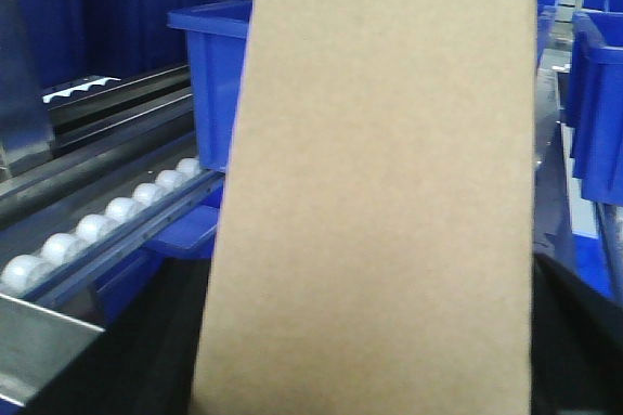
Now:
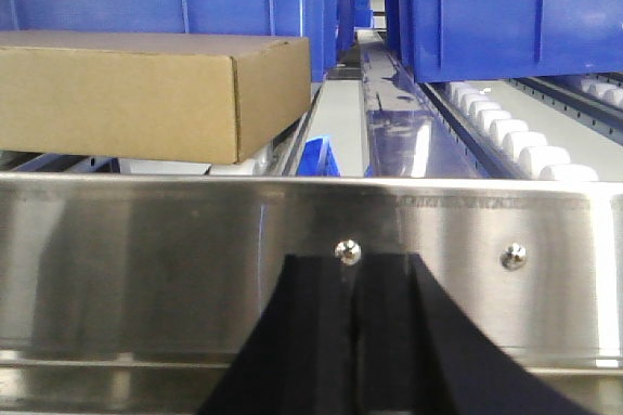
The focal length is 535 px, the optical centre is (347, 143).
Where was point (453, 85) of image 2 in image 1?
[618, 215]
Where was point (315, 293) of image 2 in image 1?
on the gripper
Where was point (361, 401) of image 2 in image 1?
on the gripper
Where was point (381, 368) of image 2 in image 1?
on the gripper
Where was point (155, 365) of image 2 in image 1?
out of view
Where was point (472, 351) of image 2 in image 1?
on the gripper
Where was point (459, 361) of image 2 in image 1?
on the gripper
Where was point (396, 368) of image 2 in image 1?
on the gripper
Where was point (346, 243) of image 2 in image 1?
out of view
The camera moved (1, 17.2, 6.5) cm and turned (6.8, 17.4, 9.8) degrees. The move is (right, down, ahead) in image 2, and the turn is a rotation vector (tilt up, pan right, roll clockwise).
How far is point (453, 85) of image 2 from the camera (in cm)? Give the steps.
Match in image 1: (618, 215)
Lens distortion: small
Without the rotation = (618, 215) rotated by (-6.8, -17.4, -9.8) degrees = (452, 240)
Shift in y = 240 - 85 = 155 px
Pixels from centre = 240 - 143 = 97 px
Depth = (focal length * move down - pixels from centre * move ahead) / shift = (535 * 17.2 - 97 * 6.5) / 155 = (9202 - 630.5) / 155 = 8571.5 / 155 = 55.3 cm
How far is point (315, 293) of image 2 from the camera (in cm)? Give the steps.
Match in image 1: it moves with the camera, so can't triangulate
Depth ≈ 9.4 cm
